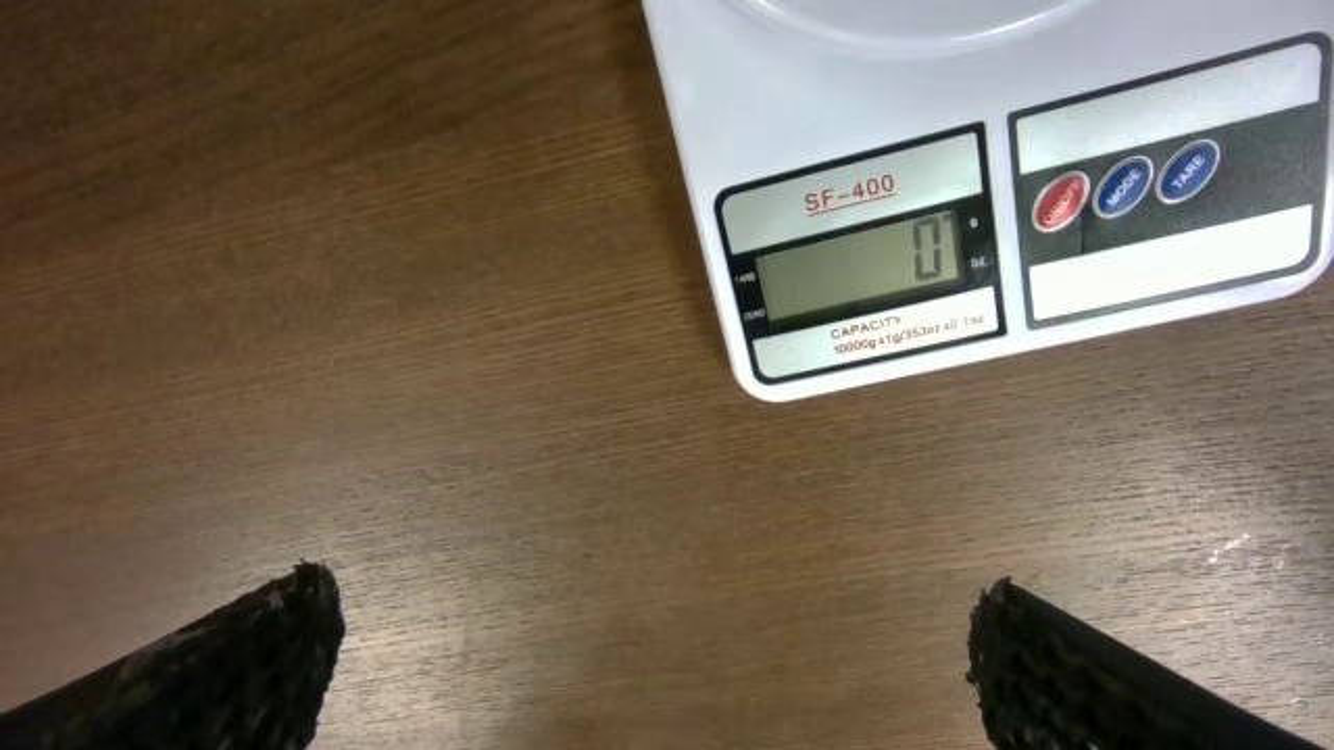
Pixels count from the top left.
Work out how long the grey display is. (in cm)
5.1
open gripper how much for the grey display in cm?
1.8
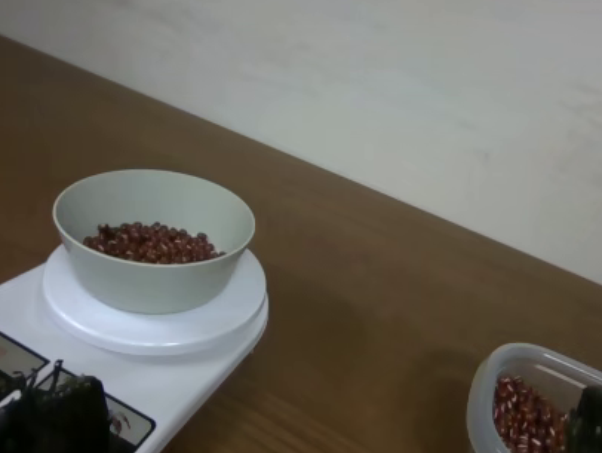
open gripper how much for the bowl at (131, 195) in cm?
11.1
